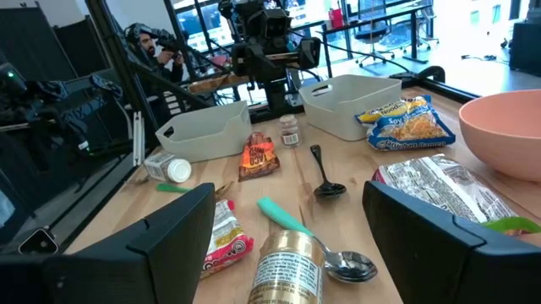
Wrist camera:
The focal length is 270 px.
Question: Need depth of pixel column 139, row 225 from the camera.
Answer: 0.070 m from the camera.

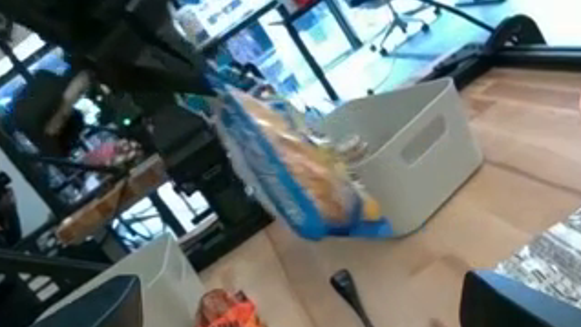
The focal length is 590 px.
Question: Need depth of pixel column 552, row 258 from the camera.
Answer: 0.327 m from the camera.

